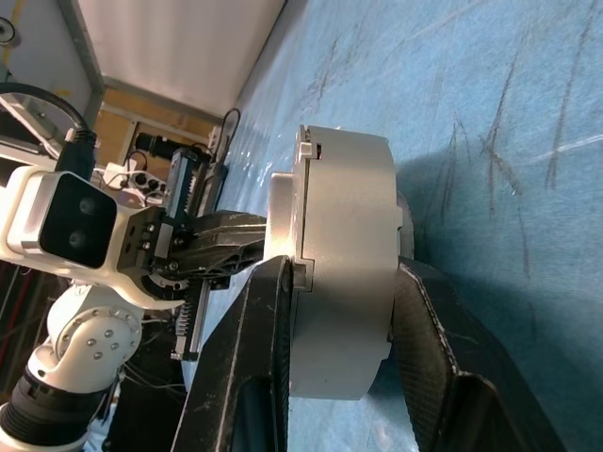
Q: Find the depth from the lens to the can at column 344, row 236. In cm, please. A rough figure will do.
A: Depth: 9 cm.
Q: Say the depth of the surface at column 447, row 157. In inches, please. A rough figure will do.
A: Estimated at 5 in.
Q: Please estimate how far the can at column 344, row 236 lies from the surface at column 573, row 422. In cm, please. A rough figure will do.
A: Best guess: 6 cm.
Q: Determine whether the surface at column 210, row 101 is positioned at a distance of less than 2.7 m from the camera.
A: yes
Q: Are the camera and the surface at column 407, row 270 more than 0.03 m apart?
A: yes
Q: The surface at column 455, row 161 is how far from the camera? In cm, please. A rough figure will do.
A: 13 cm, roughly.
